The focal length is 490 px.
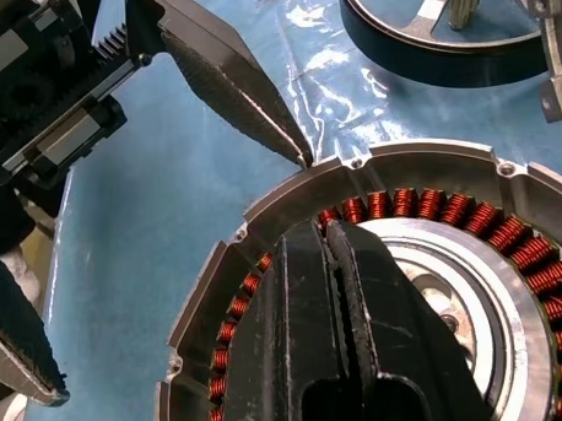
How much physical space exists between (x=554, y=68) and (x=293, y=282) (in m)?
0.06

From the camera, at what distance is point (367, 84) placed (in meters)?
0.19

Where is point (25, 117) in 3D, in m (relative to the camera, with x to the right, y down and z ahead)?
(-0.071, -0.026, 0.132)

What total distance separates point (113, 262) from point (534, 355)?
16.6cm

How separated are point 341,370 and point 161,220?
0.16 meters

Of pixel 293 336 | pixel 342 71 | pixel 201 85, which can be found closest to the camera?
pixel 293 336

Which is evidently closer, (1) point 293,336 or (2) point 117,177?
(1) point 293,336

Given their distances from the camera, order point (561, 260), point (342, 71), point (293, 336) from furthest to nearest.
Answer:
point (342, 71) → point (561, 260) → point (293, 336)

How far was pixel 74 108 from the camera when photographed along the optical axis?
138 mm

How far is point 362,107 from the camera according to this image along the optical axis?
7.26 inches

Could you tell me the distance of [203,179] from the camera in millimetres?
208

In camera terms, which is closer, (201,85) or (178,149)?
(201,85)

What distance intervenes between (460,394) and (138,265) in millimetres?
164

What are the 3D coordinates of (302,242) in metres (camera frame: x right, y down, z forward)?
(0.003, 0.005, 0.079)

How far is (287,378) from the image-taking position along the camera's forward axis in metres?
0.06

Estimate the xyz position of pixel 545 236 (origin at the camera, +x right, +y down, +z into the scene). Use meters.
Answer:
(0.054, 0.005, 0.101)

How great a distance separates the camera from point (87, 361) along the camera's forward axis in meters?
0.19

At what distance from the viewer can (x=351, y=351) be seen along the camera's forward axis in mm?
62

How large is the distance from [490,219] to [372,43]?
0.07 meters

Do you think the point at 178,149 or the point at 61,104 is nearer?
the point at 61,104

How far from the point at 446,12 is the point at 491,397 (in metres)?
0.14

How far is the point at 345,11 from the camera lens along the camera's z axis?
16.2 centimetres

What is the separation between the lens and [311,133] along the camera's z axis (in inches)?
7.40
